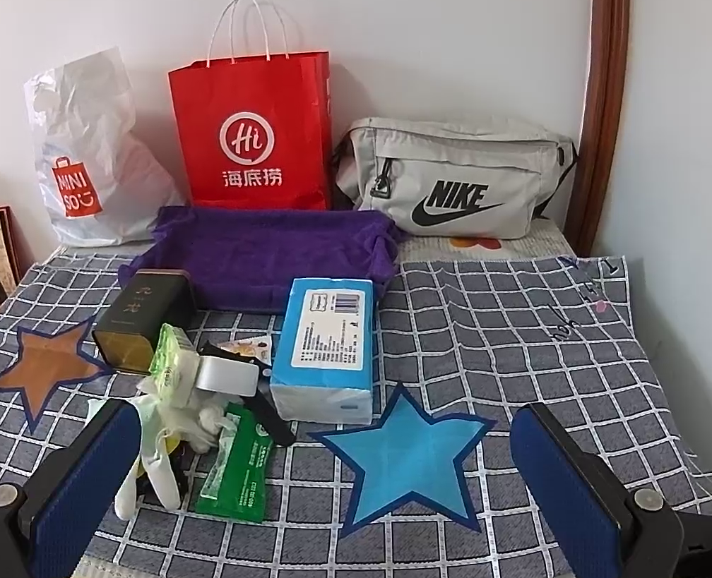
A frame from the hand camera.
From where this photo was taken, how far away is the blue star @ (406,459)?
36.2 centimetres
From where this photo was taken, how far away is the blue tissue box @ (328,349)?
39.9 centimetres
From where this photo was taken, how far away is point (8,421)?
35.8 centimetres
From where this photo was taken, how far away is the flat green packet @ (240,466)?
34.3 centimetres
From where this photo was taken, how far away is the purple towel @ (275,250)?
63.9 centimetres
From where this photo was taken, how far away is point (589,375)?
43.3 centimetres
